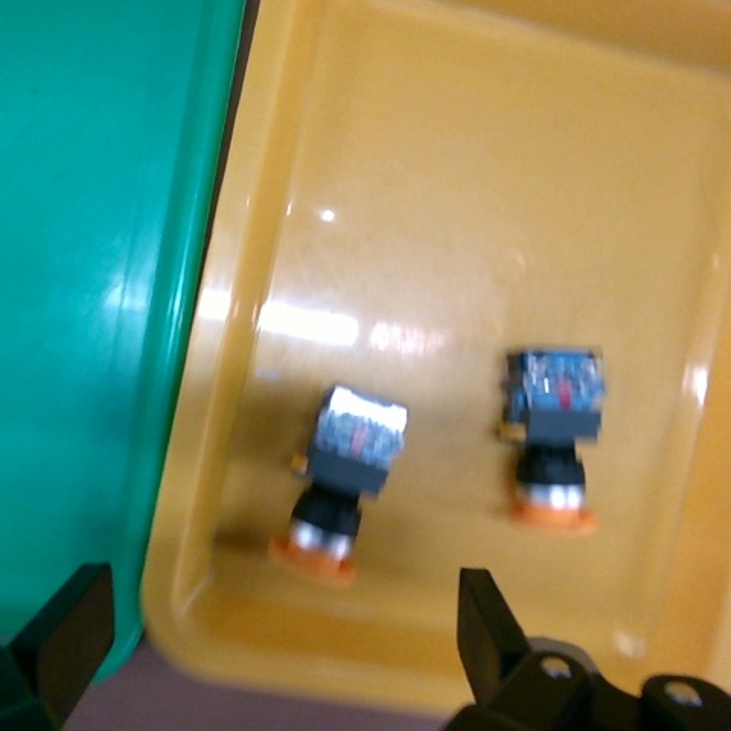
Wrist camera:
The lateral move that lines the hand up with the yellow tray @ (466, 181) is 0.08 metres right.
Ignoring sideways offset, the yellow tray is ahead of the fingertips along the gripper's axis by 0.12 metres.
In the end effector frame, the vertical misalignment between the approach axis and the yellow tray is 0.13 metres up.
